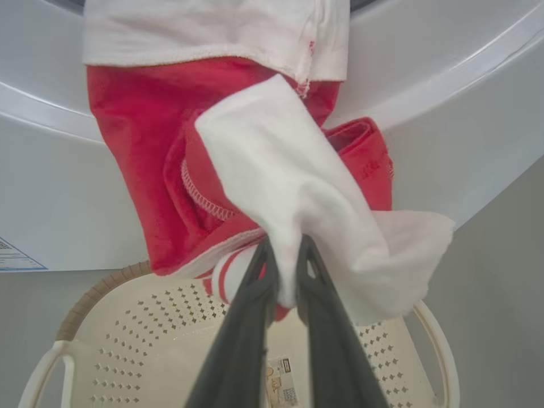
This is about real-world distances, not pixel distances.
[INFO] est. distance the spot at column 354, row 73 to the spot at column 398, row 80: 3.1 cm
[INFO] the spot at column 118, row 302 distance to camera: 27.5 cm
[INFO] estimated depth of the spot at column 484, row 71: 16.5 cm
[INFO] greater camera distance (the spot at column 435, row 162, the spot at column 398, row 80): The spot at column 435, row 162
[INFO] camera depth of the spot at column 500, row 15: 14.6 cm
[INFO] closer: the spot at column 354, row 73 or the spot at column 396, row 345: The spot at column 354, row 73
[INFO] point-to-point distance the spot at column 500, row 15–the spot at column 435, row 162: 12.0 cm
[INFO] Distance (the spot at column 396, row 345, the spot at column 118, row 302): 25.9 cm
